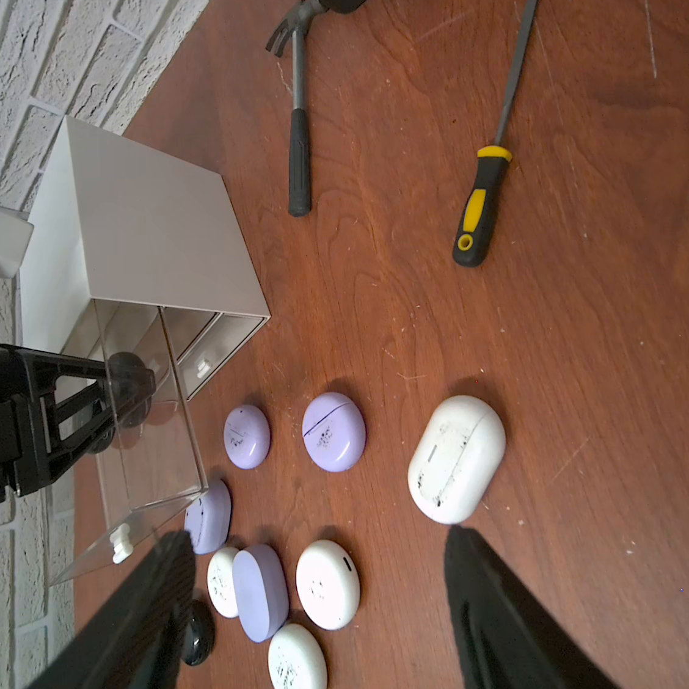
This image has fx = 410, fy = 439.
Query: Measure how far the round black earphone case at (133, 368) is from the gripper's fingertips.
Result: about 215 mm
Query: Measure how far the white oval earphone case at (455, 459) is from the gripper's fingertips.
Result: about 134 mm
